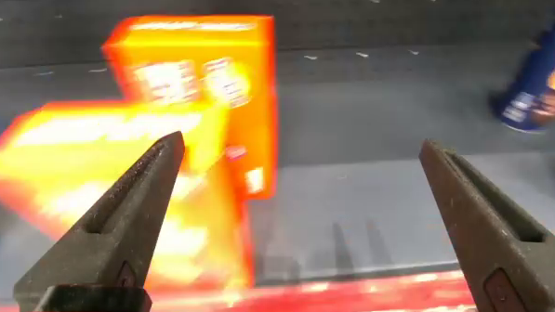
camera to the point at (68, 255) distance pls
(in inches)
2.8 inches
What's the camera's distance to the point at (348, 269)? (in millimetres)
275 millimetres
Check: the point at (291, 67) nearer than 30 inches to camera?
yes
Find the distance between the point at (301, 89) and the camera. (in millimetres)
460 millimetres
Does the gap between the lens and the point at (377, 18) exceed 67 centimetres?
no
